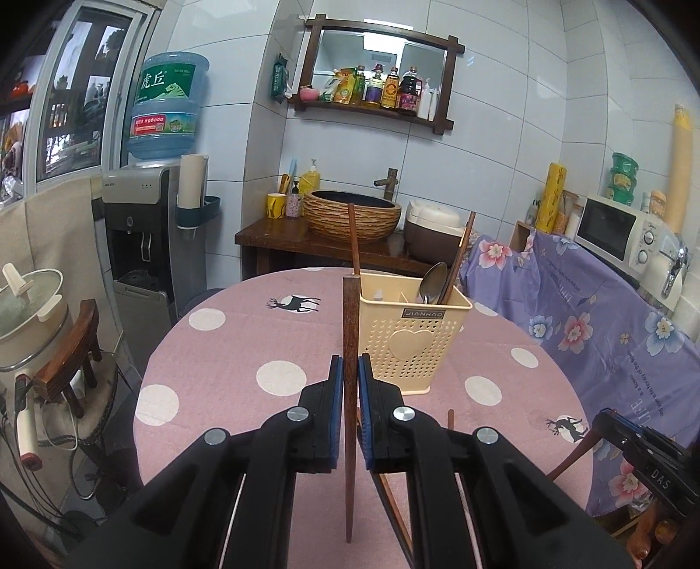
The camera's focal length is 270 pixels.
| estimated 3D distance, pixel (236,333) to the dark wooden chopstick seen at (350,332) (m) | 0.369 |
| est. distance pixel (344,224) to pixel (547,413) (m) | 0.801 |
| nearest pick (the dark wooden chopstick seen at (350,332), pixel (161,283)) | dark wooden chopstick seen at (350,332) |
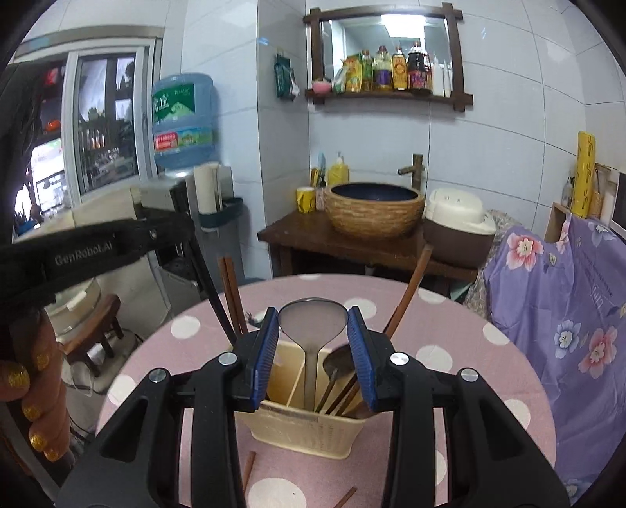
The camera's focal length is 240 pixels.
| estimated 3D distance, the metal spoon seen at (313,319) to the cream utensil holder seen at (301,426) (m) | 0.133 |
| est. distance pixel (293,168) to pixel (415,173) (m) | 0.551 |
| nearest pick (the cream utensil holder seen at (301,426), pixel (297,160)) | cream utensil holder seen at (301,426) |
